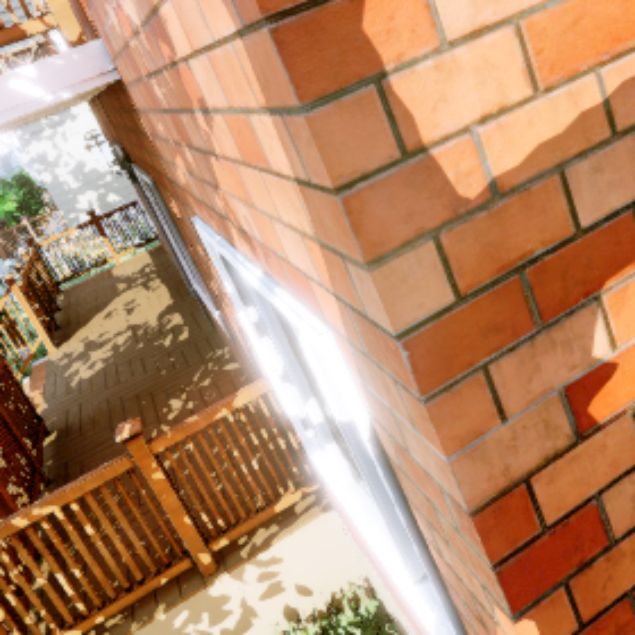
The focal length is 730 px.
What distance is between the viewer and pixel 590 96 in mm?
1138

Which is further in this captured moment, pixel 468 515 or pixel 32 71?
pixel 32 71

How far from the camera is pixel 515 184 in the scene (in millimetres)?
1139

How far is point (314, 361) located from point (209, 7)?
1315 millimetres

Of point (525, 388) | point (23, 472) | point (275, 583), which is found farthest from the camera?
point (23, 472)

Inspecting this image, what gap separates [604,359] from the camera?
4.22 feet

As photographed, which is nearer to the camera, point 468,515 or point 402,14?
point 402,14

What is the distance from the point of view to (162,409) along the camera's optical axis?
23.4ft

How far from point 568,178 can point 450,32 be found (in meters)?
0.32

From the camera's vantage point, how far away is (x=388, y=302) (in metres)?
1.13

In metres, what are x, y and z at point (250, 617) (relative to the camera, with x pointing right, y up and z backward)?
(-0.37, -1.82, -4.75)

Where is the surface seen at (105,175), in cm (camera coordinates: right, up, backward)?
(-579, 408, -2098)

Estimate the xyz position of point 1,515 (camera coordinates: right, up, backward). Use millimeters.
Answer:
(-2071, -1294, -5347)

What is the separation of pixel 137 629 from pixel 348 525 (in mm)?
1385

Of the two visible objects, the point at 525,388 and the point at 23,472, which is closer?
the point at 525,388

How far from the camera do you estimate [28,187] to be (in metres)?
22.5

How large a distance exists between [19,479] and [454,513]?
17.8 ft

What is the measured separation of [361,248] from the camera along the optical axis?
42.8 inches

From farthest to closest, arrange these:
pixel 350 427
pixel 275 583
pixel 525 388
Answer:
pixel 275 583 > pixel 350 427 > pixel 525 388

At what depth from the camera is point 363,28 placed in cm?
100

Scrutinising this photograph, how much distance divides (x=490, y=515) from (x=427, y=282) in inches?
17.9

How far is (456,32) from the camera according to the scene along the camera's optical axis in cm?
104

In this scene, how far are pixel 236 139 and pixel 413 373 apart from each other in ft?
2.30
